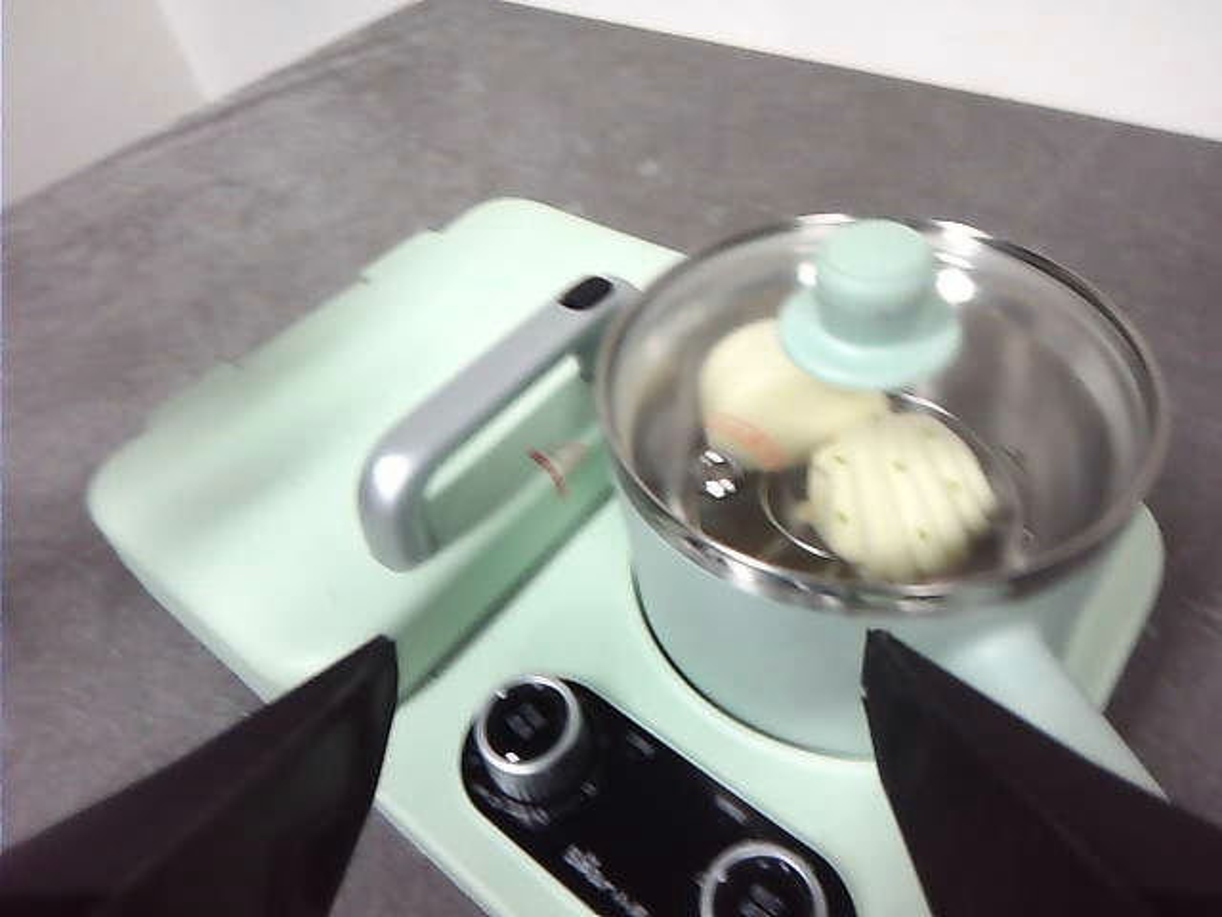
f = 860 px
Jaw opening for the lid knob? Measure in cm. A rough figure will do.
Roughly 4 centimetres
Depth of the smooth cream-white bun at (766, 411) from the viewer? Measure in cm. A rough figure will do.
Roughly 29 centimetres
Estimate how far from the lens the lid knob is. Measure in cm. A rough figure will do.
Roughly 22 centimetres
